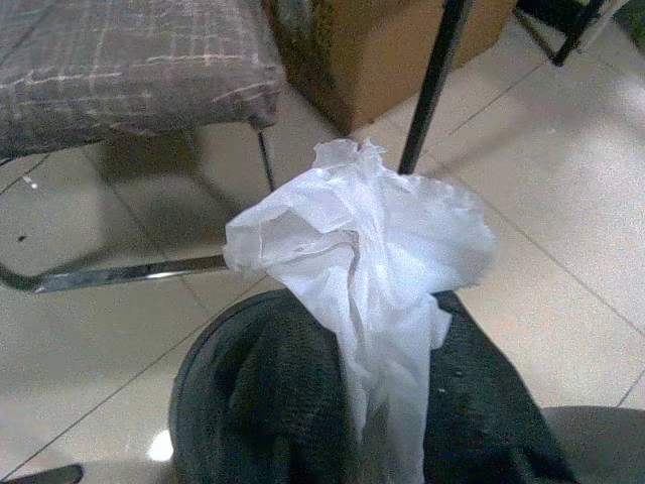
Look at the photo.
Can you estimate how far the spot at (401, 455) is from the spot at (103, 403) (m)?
0.665 m
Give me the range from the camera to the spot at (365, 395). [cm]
6.4 cm
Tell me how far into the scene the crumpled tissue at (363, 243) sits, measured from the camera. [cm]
7.3 cm
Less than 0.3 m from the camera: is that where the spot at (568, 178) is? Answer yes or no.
no
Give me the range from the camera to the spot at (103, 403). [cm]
59.8 cm
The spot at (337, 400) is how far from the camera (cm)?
6.1 cm
